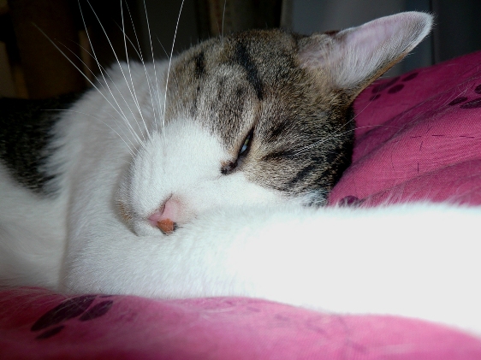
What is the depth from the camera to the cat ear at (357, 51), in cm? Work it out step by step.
Opposite edges: (298, 58), (432, 24)
True size parallel to the image plane ≈ 7.8 cm
Apparent size = √((432 − 298)² + (58 − 24)²) = 138 px
Focal length ≈ 390 px
Distance from the camera = focal length × true size ÷ apparent size = 390 × 7.8 ÷ 138 = 22.0 cm
